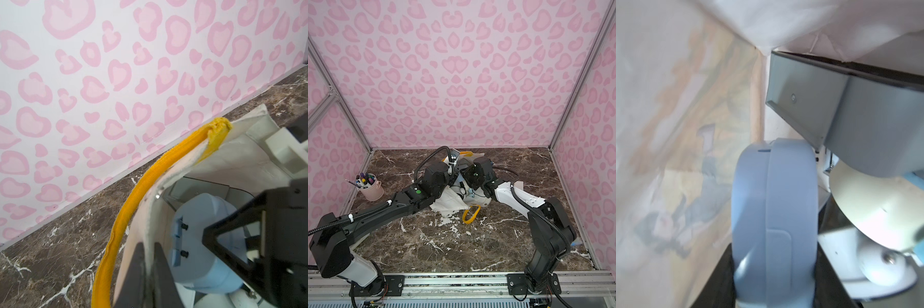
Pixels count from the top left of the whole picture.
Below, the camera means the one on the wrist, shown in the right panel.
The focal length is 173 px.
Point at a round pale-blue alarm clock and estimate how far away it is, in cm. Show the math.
Position in the image: (774, 202)
Edge pixels: (731, 223), (817, 223)
Size in pixels = 817 - 731 = 86 px
True size ≈ 3.6 cm
Distance = focal length × true size / size in pixels = 173 × 3.6 / 86 = 7.2 cm
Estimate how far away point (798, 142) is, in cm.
8.6
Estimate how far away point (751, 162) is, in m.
0.079
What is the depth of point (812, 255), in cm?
7.1
